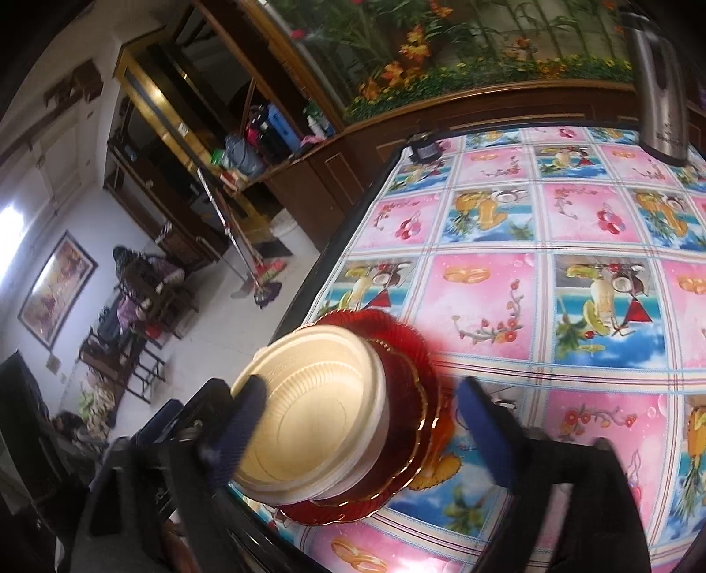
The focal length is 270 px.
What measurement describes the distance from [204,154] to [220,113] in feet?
1.276

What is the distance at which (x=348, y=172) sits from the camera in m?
1.410

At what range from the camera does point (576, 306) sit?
193mm

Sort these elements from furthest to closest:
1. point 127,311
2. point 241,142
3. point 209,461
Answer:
point 127,311 → point 241,142 → point 209,461

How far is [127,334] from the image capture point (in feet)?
7.558

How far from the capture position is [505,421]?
7.6 centimetres

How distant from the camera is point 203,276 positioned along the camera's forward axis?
10.974ft

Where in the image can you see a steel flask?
(657, 83)

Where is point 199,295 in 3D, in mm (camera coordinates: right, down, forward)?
(-2012, -106, 2968)

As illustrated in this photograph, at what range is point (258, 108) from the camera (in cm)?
135.3

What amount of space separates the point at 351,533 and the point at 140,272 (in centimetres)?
314.8

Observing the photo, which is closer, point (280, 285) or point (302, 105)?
point (302, 105)

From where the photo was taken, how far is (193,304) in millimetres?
2879

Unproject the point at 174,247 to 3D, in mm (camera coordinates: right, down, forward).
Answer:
(-2791, -842, 3325)

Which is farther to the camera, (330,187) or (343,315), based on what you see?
(330,187)

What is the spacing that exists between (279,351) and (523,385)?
0.697 feet

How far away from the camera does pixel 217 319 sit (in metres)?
2.266

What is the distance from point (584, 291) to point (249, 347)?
1.838m
